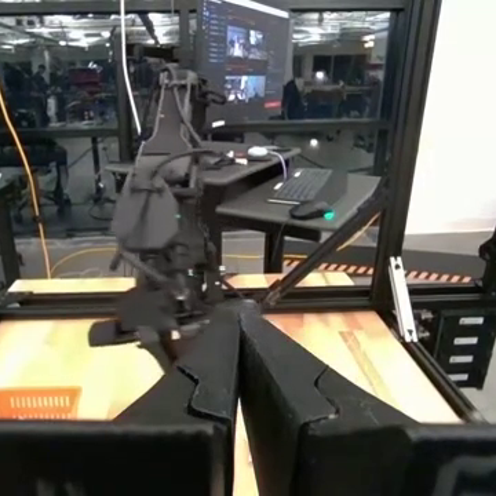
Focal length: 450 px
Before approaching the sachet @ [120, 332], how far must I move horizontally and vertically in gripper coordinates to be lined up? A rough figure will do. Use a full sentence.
To line the gripper up with the sachet @ [120, 332] in its own frame, it should move 10 centimeters left and 20 centimeters down.
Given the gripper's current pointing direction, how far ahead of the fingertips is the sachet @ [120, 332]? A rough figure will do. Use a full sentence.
Along the tool axis, the sachet @ [120, 332] sits beyond the tool tip by 34 centimeters.
